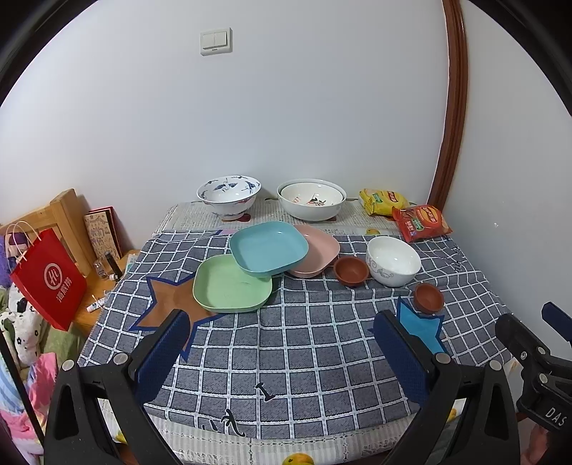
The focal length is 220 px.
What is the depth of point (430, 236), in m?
0.534
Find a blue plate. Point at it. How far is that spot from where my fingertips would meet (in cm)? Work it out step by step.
Where the fingertips would meet: at (281, 306), depth ≈ 13.1 cm
Blue plate: at (267, 249), depth ≈ 45.2 cm
Ahead = object depth - fingertip depth = 45.2 - 13.1 = 32.1 cm
Right of the fingertips ≈ -3.1 cm
Down from the fingertips ≈ -3.4 cm
Distance = √(ahead² + right² + down²) = √(32.1² + (-3.1)² + (-3.4)²) = 32.4 cm
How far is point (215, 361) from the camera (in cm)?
29.1
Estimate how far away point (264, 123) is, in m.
0.576
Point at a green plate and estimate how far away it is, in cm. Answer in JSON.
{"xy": [223, 288], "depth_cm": 41.1}
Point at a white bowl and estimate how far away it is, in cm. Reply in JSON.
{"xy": [394, 262], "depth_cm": 44.3}
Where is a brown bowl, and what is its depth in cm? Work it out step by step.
Position in the image: (350, 270)
Opposite edges: (339, 258), (362, 282)
Span in pixels = √((362 - 339)² + (282 - 258)²) = 33 px
True span ≈ 6.8 cm
Distance = focal length × true span / span in pixels = 220 × 6.8 / 33 = 45.3 cm
